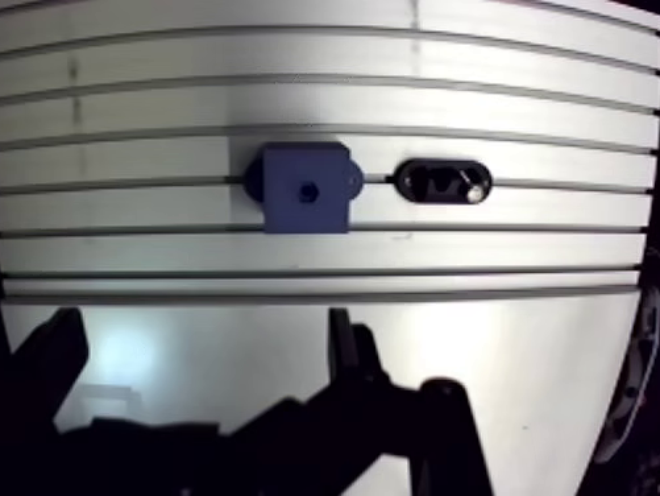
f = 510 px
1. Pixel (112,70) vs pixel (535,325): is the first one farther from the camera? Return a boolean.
False
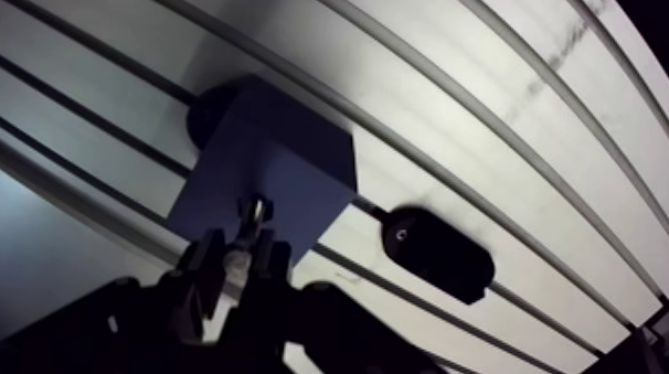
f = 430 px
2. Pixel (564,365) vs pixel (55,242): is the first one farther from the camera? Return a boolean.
True
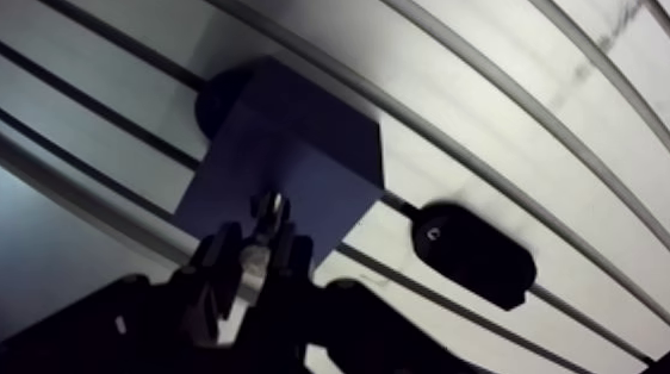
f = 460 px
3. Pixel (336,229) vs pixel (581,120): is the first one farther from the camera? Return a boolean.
False
